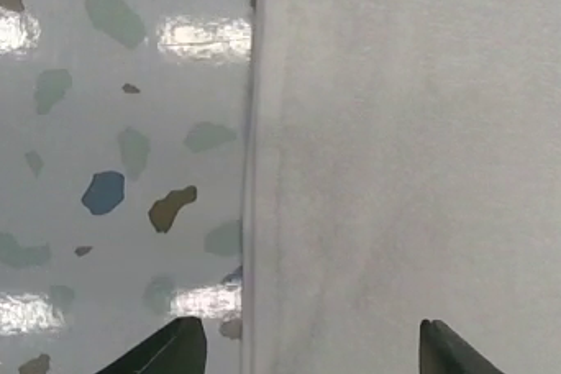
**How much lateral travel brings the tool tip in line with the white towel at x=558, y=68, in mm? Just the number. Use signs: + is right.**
+93

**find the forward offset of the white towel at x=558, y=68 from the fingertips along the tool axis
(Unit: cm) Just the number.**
13.2

